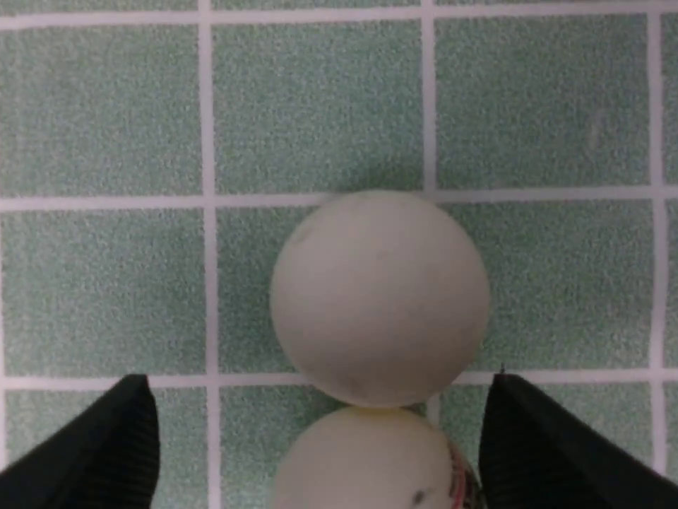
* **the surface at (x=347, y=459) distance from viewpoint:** 108 millimetres
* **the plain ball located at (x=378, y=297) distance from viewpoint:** 105 millimetres
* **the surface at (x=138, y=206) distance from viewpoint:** 137 millimetres
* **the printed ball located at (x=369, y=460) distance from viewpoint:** 107 millimetres
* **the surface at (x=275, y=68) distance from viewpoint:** 138 millimetres
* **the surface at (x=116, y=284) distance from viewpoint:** 136 millimetres
